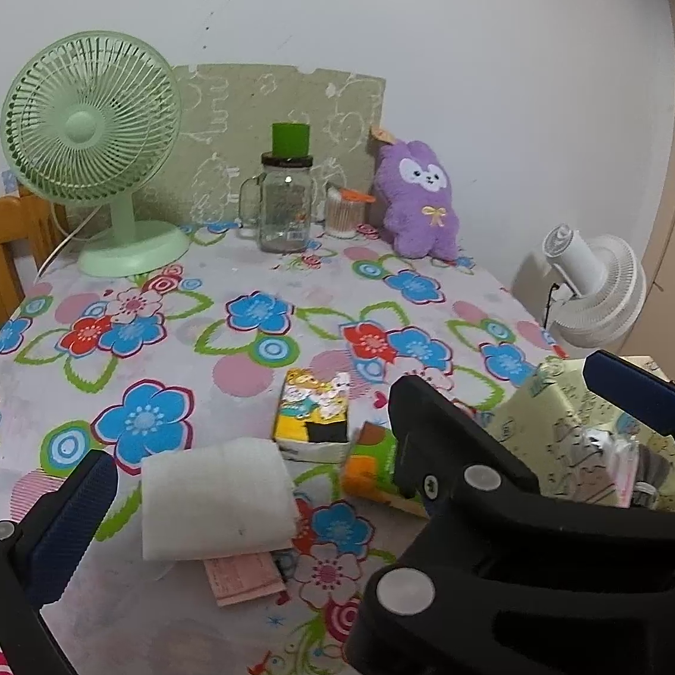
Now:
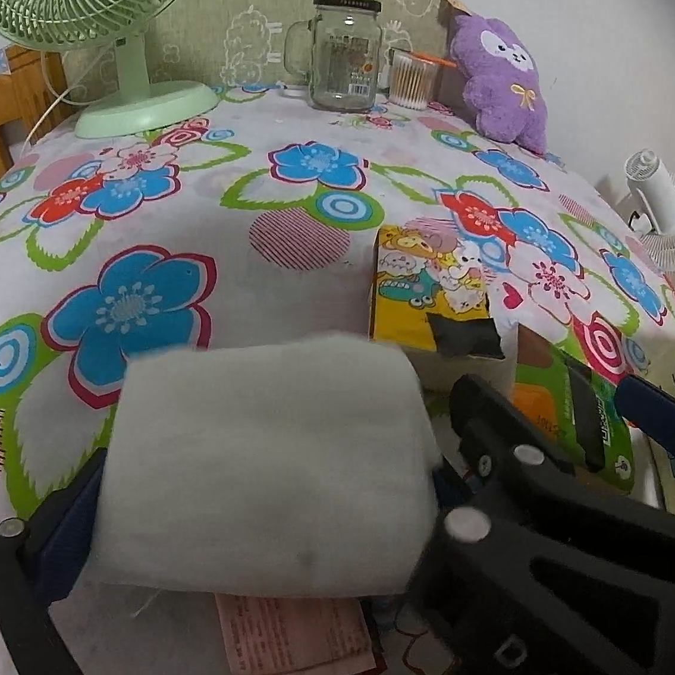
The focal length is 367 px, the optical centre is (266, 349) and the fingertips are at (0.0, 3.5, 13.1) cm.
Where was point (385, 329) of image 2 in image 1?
[281, 432]
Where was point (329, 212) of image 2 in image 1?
[263, 354]
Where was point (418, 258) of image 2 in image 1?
[306, 389]
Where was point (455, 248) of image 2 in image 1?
[333, 378]
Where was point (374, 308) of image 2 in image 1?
[277, 421]
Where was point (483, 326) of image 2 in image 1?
[339, 425]
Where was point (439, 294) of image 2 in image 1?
[315, 410]
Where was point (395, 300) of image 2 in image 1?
[288, 416]
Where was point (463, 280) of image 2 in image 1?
[334, 399]
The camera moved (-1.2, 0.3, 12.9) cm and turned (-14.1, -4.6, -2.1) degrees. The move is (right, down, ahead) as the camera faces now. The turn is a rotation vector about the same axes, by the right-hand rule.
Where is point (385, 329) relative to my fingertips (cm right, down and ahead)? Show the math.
Match in image 1: (281, 432)
Lens distortion: too large to triangulate
Depth ≈ 12.0 cm
Right of the camera = (x - centre x) * depth / focal length = (385 - 266) * 12.0 / 367 = 3.9 cm
Down from the camera = (y - centre y) * depth / focal length = (329 - 349) * 12.0 / 367 = -0.7 cm
From the fingertips = (right, down, depth) - fingertips = (3.9, -0.7, 12.0) - (0.0, 3.5, 13.1) = (3.9, -4.2, -1.1) cm
If I closed now, would that point be between the fingertips? no
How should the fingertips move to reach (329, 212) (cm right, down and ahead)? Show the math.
Match in image 1: (263, 354)
Lens distortion: too large to triangulate
Depth ≈ 20.3 cm
Right of the camera ≈ 3.7 cm
Down from the camera ≈ -8.1 cm
From the fingertips = (right, down, depth) - fingertips = (3.7, -8.1, 20.3) - (0.0, 3.5, 13.1) = (3.7, -11.6, 7.2) cm
If I closed now, would that point be between the fingertips? no
